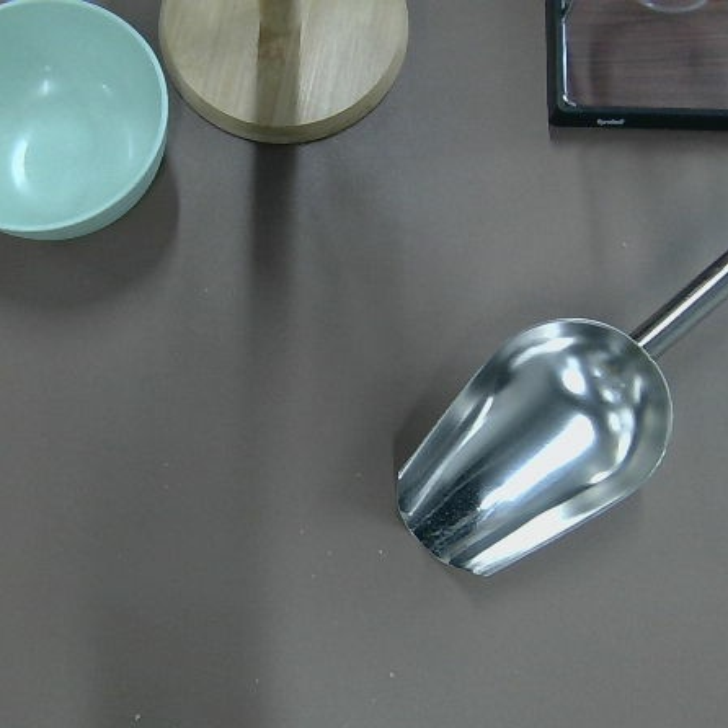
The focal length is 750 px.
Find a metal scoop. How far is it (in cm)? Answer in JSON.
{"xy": [557, 431], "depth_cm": 39.5}
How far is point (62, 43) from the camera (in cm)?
42.7
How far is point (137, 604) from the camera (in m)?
0.404
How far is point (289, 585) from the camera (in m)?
0.406
